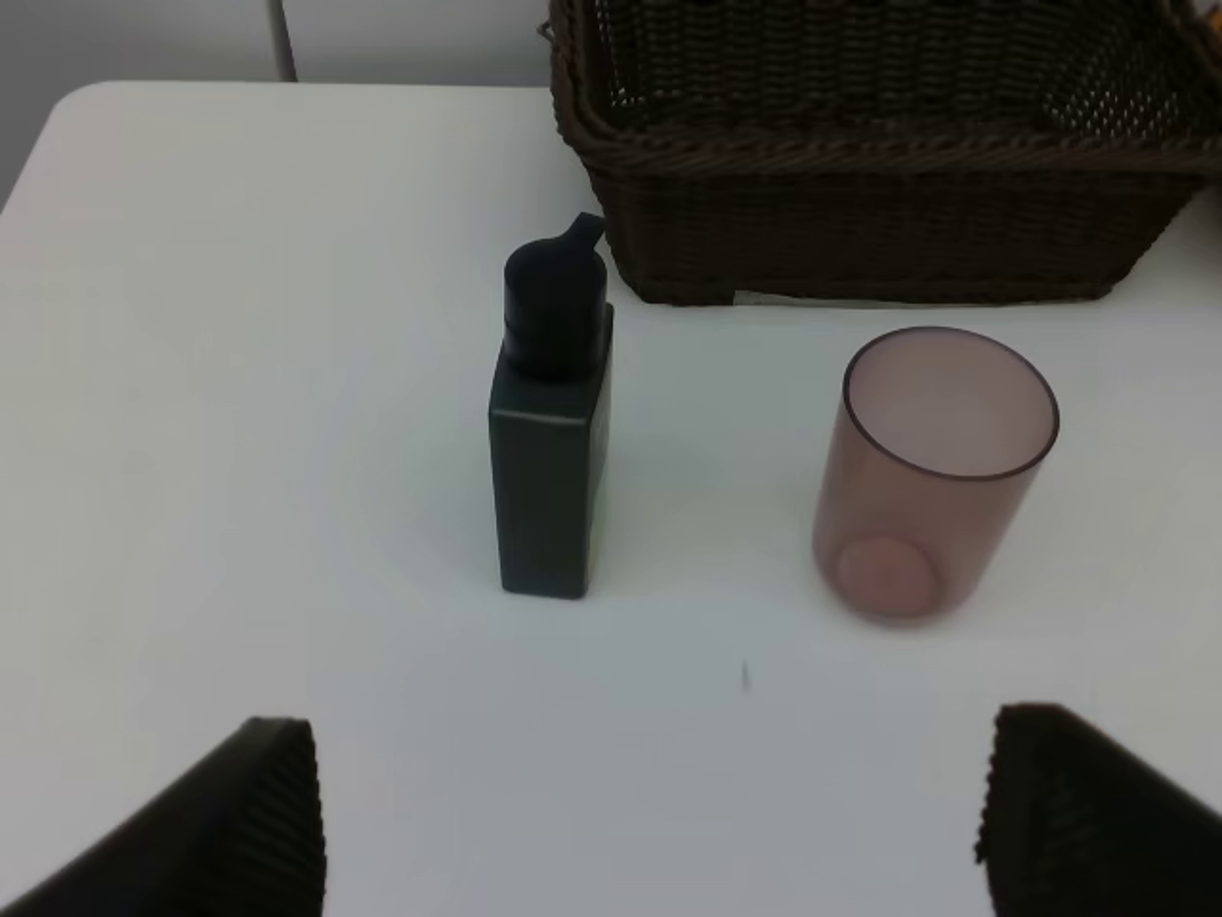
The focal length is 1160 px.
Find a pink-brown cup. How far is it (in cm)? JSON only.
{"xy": [930, 472], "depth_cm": 35.8}
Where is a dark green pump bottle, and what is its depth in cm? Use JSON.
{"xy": [556, 449], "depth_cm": 37.2}
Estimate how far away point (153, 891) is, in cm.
8.2
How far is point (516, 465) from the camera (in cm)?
38.0
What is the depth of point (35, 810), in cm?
38.4
